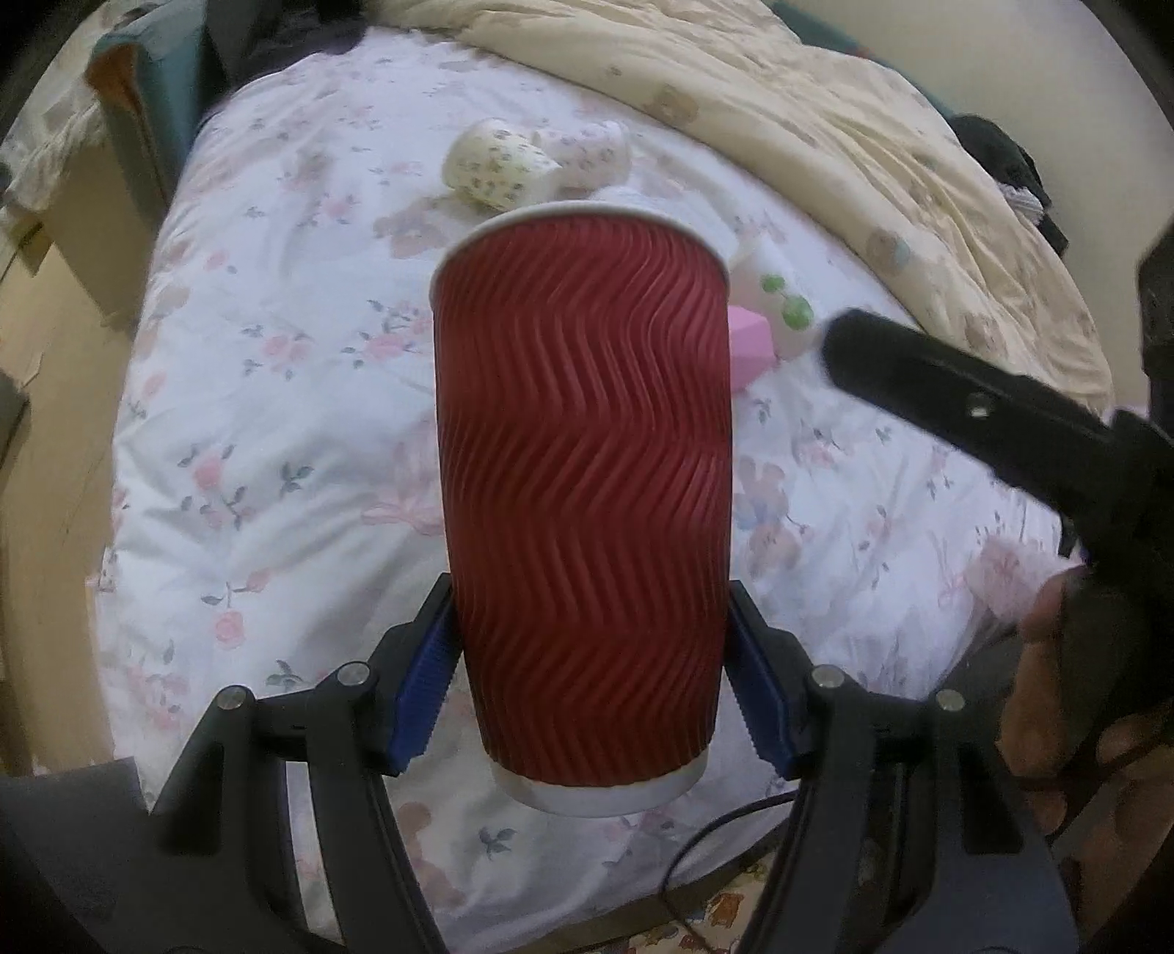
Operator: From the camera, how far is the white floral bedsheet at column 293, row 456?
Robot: 0.197 metres.
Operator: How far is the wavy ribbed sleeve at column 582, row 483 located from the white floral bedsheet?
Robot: 0.192 metres.
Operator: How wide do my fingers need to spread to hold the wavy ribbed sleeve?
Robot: 0.062 metres.
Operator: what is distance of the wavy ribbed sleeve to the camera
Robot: 0.080 metres.
